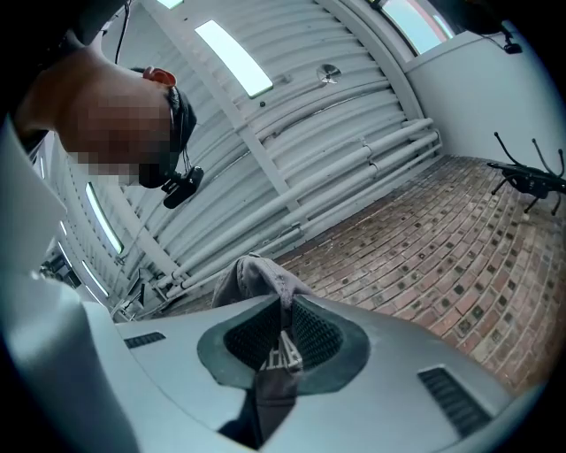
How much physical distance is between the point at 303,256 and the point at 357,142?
1.325 meters

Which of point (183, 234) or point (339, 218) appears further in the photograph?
point (183, 234)

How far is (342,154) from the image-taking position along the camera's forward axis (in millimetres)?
1241

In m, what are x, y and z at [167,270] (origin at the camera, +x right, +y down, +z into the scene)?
(-1.714, 0.626, 1.536)

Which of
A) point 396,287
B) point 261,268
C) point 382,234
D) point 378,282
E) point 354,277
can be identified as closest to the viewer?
point 261,268

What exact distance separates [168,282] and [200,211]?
3.294ft

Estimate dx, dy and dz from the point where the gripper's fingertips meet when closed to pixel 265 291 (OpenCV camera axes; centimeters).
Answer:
(-1.1, 0.9, 1.5)

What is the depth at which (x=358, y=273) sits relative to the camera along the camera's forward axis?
0.627m

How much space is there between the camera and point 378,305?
43.8 cm

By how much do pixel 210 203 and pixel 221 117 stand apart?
92.3 centimetres

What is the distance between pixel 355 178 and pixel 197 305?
2.078m

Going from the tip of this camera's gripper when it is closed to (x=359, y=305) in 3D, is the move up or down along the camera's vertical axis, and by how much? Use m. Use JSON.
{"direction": "down", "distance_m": 0.289}

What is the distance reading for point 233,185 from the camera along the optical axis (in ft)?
4.328

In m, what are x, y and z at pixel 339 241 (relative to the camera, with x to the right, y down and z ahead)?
(0.402, 0.100, 0.940)

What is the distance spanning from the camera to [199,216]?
1.429 metres

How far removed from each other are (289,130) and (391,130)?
125.0cm

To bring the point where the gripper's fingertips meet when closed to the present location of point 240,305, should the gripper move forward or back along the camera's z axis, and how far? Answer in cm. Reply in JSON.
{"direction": "back", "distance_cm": 2.3}

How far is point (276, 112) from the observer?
1.058m

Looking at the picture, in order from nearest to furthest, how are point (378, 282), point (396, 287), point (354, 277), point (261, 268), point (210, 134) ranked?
point (261, 268)
point (396, 287)
point (378, 282)
point (354, 277)
point (210, 134)

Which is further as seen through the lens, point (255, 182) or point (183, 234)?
point (183, 234)

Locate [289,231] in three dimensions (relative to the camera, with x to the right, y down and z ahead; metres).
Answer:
(0.045, 0.033, 1.174)

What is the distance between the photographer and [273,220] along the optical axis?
1.393 metres

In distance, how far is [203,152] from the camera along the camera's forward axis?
1.170 m

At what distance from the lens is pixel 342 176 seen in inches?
43.60

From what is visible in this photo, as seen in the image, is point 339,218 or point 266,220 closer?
point 339,218

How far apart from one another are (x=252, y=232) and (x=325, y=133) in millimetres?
1295

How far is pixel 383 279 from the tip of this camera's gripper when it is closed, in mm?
650
